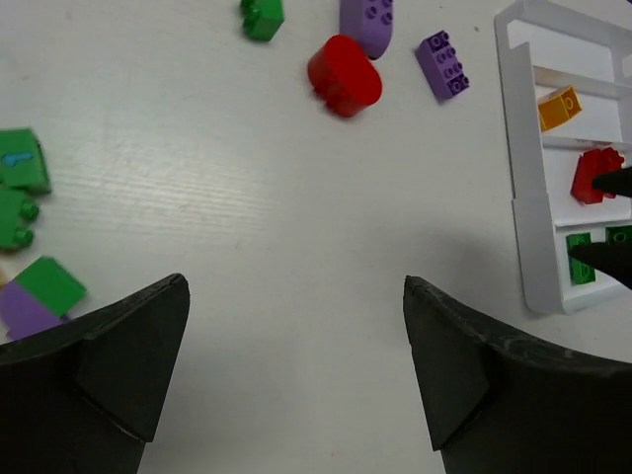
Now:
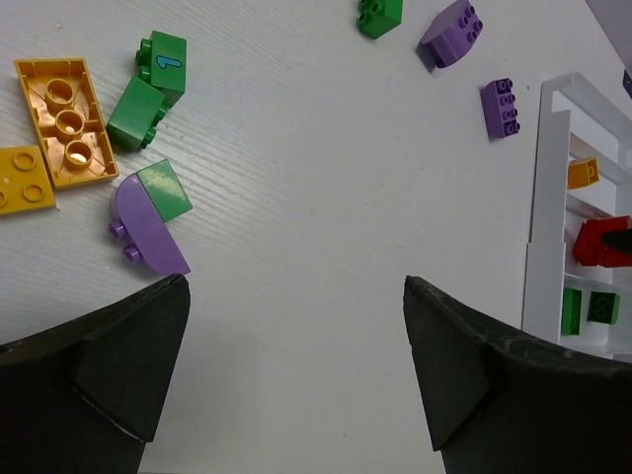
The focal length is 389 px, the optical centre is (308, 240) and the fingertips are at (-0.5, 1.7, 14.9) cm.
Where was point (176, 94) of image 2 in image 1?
[39, 184]
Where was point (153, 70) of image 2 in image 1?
[3, 170]
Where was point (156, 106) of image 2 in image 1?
[17, 205]
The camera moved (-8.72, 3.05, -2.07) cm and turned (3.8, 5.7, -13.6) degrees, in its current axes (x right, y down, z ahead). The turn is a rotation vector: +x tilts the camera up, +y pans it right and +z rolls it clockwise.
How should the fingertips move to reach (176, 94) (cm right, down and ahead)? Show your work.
Match in image 1: (39, 184)
Lens distortion: small
With the camera's turn undone = (39, 184) rotated by (-3.8, -5.7, 13.6) degrees = (2, 137)
Disparity in x = 2 - 176 = -174 px
Pixels from centre = 2 - 308 = -306 px
Depth = (focal length * move right - pixels from centre * move ahead) / disparity = (389 * (-8.72) - (-306) * (-2.07)) / (-174) = (-3392.08 - 633.42) / (-174) = -4025.5 / (-174) = 23.1 cm
Right of the camera = (x - centre x) * depth / focal length = (176 - 308) * 23.1 / 389 = -7.8 cm
Down from the camera = (y - centre y) * depth / focal length = (94 - 240) * 23.1 / 389 = -8.7 cm
Offset = (right, down, depth) - fingertips = (-7.8, -8.7, 23.1) - (-0.5, 1.7, 14.9) = (-7.3, -10.4, 8.2) cm
Between the fingers? no
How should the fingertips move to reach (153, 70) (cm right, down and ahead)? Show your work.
Match in image 1: (3, 170)
Lens distortion: small
With the camera's turn undone = (3, 170) rotated by (-3.8, -5.7, 13.6) degrees = (-34, 112)
Disparity in x = -34 - 153 = -187 px
Pixels from centre = -34 - 308 = -342 px
Depth = (focal length * move right - pixels from centre * move ahead) / disparity = (389 * (-8.72) - (-342) * (-2.07)) / (-187) = (-3392.08 - 707.94) / (-187) = -4100.02 / (-187) = 21.9 cm
Right of the camera = (x - centre x) * depth / focal length = (153 - 308) * 21.9 / 389 = -8.7 cm
Down from the camera = (y - centre y) * depth / focal length = (70 - 240) * 21.9 / 389 = -9.6 cm
Offset = (right, down, depth) - fingertips = (-8.7, -9.6, 21.9) - (-0.5, 1.7, 14.9) = (-8.2, -11.3, 7.0) cm
Between the fingers? no
